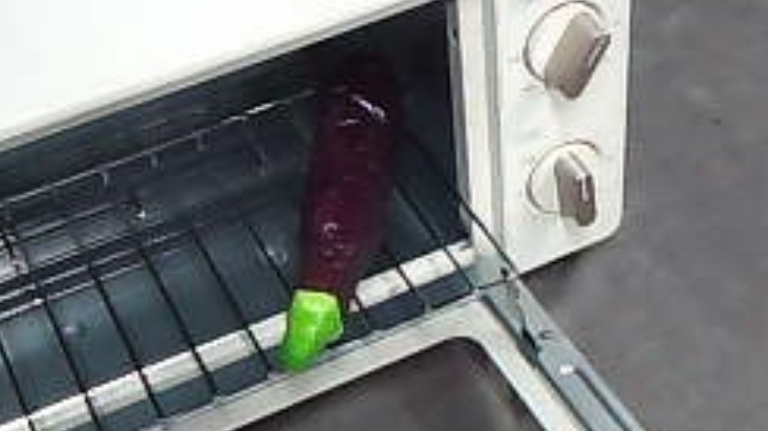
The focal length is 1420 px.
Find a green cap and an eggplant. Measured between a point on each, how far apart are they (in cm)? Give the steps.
Green cap: at (313, 313), depth ≈ 55.6 cm
Eggplant: at (347, 190), depth ≈ 59.2 cm
Difference in the image plane ≈ 5.1 cm
Depth difference = 59.2 - 55.6 = 3.6 cm
Straight-line distance = √(difference in the image plane² + depth difference²) = √(5.1² + 3.6²) = 6.2 cm
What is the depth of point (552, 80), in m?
0.583
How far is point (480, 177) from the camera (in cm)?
61.5
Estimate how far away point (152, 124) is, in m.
0.717
